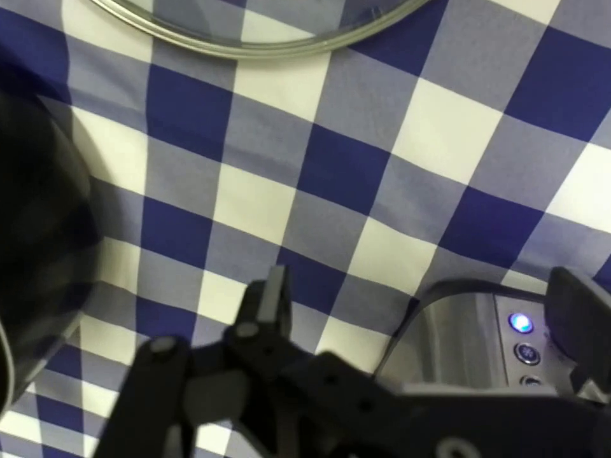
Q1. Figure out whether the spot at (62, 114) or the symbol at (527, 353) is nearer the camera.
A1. symbol at (527, 353)

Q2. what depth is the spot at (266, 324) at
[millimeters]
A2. 120

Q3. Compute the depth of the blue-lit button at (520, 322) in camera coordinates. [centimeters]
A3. 23.4

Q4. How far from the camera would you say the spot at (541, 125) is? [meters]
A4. 0.220

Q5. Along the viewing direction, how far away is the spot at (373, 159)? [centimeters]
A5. 24.7

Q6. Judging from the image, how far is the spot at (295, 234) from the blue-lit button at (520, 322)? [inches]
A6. 5.3

